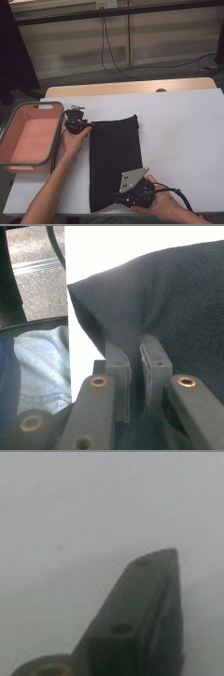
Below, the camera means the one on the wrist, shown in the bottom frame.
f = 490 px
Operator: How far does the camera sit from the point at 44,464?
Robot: 5 inches
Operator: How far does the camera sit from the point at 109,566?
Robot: 5 inches
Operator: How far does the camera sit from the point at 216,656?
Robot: 4 inches
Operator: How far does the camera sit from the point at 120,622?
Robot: 3 inches
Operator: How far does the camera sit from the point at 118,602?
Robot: 3 inches
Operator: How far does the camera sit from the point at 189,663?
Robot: 4 inches
